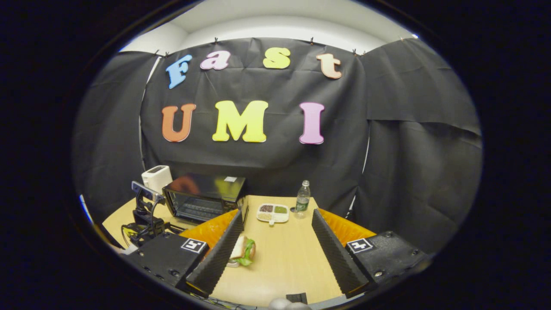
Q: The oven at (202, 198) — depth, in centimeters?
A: About 43.4 cm from the camera.
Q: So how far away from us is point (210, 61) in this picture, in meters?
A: Roughly 0.670 m.
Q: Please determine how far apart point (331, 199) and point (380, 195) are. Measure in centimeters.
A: roughly 37.5 cm
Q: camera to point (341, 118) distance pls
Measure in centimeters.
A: I'd say 81.2 cm.
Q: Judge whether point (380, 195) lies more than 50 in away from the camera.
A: No.
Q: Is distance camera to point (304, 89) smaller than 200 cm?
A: Yes.
